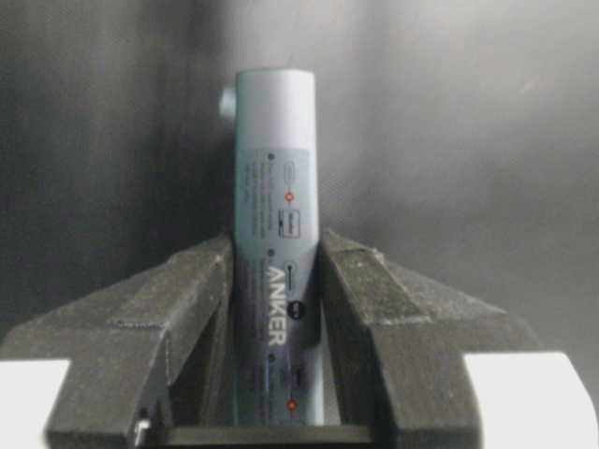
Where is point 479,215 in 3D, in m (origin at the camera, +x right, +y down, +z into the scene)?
(0.066, -0.002, 0.204)

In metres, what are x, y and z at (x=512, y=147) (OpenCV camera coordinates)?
(0.078, -0.026, 0.208)

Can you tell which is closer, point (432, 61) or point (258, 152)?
point (258, 152)

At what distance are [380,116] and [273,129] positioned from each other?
6.1cm

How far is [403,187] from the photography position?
0.664 ft

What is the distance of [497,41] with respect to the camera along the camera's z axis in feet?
0.694

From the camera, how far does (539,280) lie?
204mm

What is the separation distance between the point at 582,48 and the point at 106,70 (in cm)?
16.7

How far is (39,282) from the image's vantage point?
7.36 inches

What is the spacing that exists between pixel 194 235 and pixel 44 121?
0.061 metres

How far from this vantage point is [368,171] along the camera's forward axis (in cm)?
20.1

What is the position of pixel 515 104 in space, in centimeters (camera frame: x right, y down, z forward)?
(8.0, -4.1, 20.9)

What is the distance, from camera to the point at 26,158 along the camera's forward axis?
0.619 ft

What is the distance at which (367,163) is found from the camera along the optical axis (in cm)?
20.2

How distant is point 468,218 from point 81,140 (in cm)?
13.1

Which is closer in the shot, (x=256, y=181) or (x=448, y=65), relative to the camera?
(x=256, y=181)

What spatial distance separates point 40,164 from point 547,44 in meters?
0.180

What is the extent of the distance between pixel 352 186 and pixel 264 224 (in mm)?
54

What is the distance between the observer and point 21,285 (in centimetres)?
18.7

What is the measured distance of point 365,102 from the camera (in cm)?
20.4
